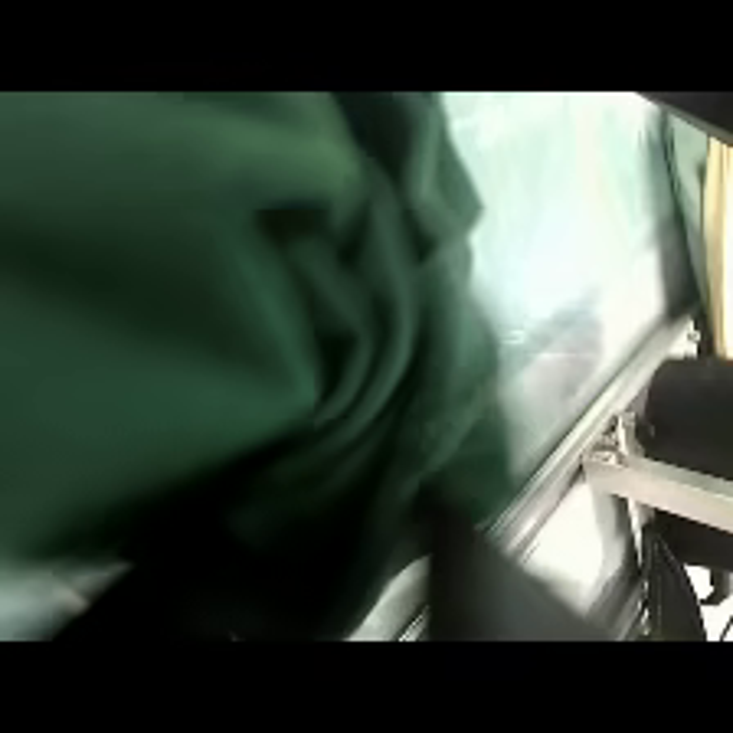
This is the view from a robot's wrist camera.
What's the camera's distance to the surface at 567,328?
Around 45.4 centimetres
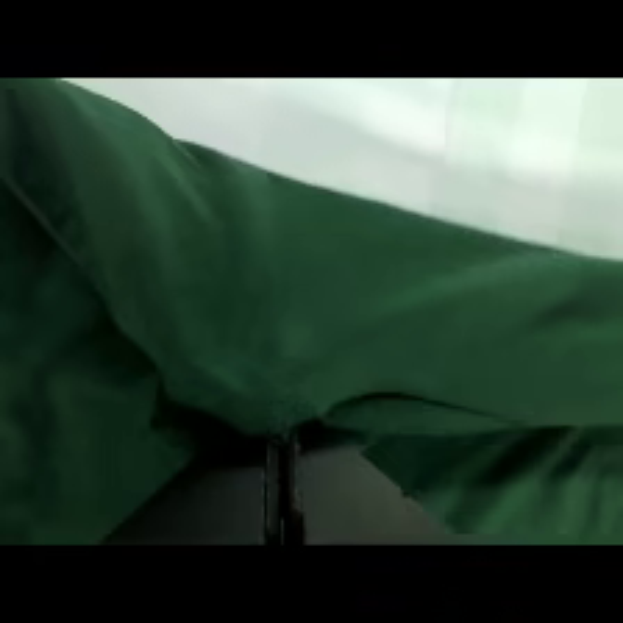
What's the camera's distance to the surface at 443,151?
Around 26.4 centimetres
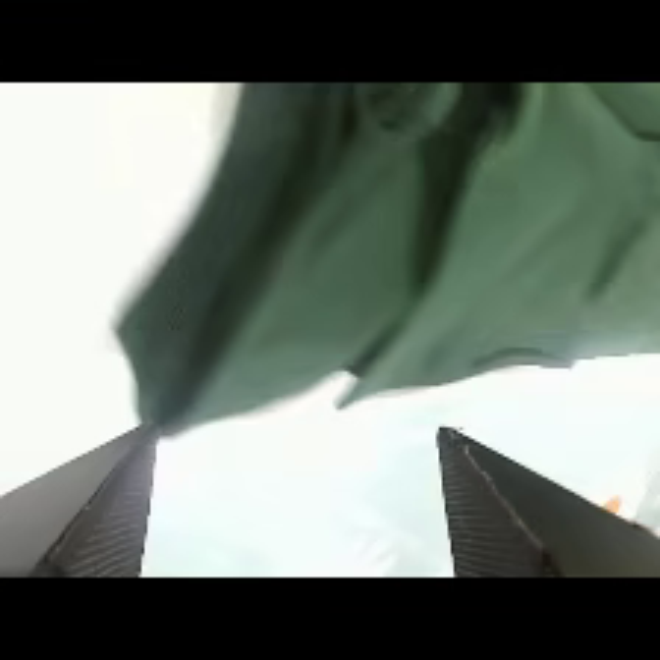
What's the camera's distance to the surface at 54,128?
Around 20.8 centimetres
